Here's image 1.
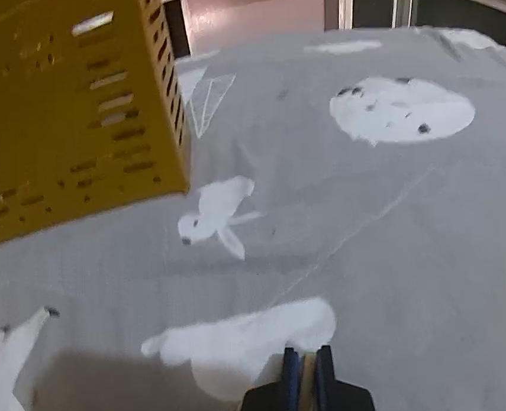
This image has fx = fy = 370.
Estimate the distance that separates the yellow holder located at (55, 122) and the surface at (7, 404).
0.139 metres
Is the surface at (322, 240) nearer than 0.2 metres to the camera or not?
yes
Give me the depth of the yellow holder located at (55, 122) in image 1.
0.168 metres
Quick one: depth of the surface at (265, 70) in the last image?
0.309 metres
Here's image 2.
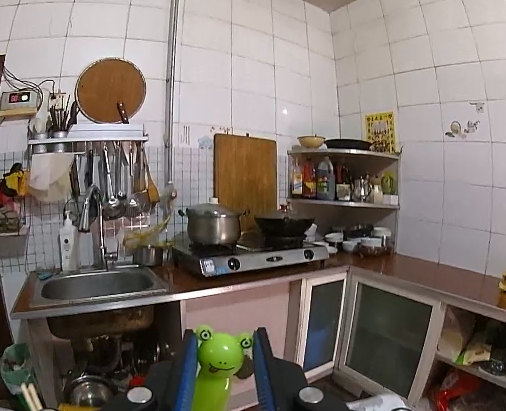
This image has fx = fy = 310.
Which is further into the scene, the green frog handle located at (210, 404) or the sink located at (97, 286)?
the sink
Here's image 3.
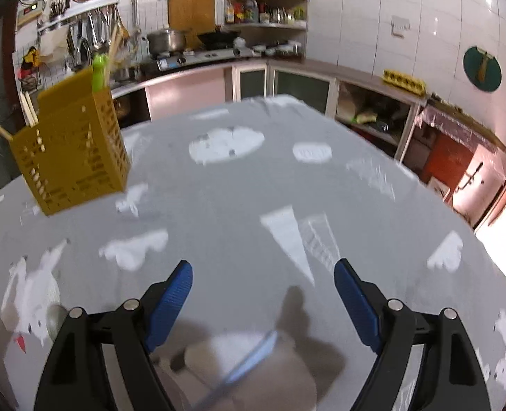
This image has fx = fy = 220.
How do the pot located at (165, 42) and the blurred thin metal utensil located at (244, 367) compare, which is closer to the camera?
the blurred thin metal utensil
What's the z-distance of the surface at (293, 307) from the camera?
0.141 metres
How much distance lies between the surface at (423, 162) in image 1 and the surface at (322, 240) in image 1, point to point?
0.086 metres
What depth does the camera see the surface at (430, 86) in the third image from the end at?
0.268 metres
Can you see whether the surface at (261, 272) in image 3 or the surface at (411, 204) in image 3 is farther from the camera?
the surface at (411, 204) in image 3
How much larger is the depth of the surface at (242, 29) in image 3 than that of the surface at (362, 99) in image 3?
0.264 metres
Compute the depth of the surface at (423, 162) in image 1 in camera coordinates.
0.198 metres
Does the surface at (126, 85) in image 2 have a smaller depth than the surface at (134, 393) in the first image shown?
no
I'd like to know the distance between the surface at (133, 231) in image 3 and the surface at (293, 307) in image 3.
0.164 metres
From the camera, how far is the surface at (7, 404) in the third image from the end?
0.123 metres
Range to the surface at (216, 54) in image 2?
1.742 metres
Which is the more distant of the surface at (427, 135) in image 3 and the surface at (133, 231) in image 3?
the surface at (427, 135) in image 3
